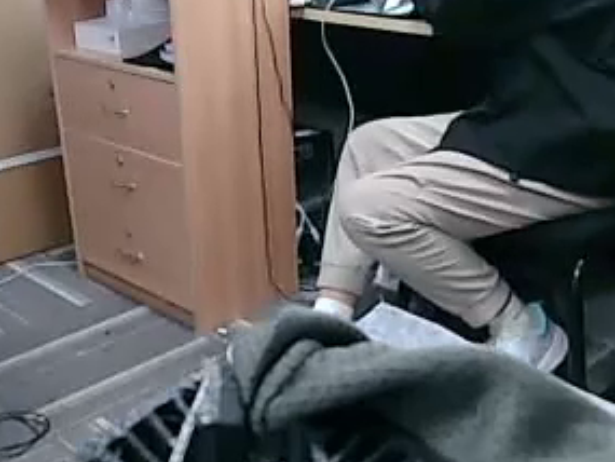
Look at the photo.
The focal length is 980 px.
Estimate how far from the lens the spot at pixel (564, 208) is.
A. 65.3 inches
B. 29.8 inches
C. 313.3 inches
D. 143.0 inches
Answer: A. 65.3 inches
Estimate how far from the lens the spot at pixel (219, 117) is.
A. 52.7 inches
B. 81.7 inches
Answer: B. 81.7 inches
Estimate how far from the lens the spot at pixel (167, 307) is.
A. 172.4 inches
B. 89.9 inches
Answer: B. 89.9 inches
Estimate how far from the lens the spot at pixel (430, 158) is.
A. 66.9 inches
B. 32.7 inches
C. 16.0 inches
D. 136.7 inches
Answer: A. 66.9 inches
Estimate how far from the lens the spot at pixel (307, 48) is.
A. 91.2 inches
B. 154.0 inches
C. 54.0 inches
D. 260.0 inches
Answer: A. 91.2 inches
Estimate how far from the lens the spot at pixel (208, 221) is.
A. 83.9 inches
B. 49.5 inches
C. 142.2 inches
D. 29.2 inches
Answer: A. 83.9 inches
